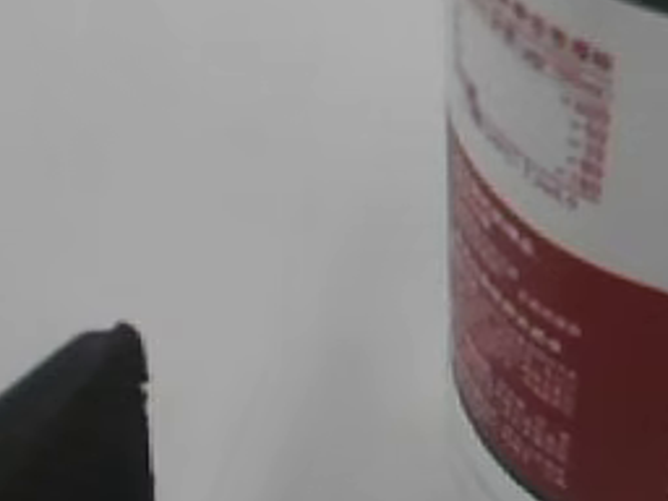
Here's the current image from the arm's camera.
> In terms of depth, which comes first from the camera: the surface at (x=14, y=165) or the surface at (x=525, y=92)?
surface at (x=525, y=92)
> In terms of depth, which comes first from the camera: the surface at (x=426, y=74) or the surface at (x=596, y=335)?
surface at (x=596, y=335)
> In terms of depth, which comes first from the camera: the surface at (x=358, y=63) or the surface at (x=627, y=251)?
surface at (x=627, y=251)
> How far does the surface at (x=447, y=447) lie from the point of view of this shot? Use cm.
21
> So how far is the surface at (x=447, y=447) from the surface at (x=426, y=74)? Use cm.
9
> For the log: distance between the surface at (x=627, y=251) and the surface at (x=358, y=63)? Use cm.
15
